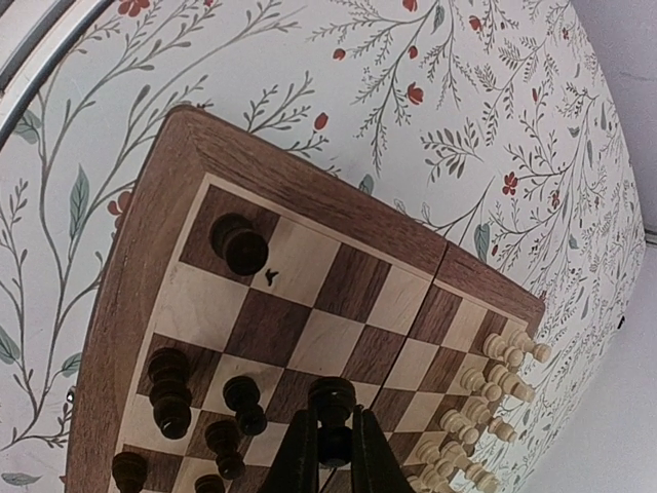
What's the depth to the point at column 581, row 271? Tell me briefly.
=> 31.7 centimeters or so.
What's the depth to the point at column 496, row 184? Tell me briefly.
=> 22.1 centimeters or so.
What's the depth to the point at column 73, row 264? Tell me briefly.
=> 12.2 centimeters or so.
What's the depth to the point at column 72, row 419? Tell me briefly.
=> 11.0 centimeters or so.
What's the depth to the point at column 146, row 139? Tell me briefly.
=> 12.7 centimeters or so.
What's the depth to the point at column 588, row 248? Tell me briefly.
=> 31.6 centimeters or so.
